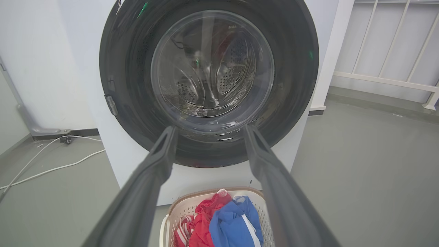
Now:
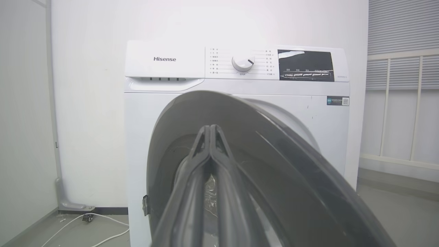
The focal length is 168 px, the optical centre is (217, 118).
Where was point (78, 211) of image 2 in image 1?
[54, 135]
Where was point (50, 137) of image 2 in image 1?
out of view
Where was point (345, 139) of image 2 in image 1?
[328, 26]
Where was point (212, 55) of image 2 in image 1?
out of view
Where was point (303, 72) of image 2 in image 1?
out of view
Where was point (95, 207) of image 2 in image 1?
[71, 130]
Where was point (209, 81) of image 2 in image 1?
out of view
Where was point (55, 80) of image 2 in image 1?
out of view
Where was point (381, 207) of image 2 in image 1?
[343, 116]
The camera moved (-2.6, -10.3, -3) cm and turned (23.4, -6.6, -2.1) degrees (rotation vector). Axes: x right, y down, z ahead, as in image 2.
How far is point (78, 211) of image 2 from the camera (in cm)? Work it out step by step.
In image 1: (54, 135)
Lens distortion: too large to triangulate
Estimated depth ≈ 100.6 cm
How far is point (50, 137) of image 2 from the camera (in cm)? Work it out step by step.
In image 1: out of view, so can't triangulate
Estimated depth ≈ 93.2 cm
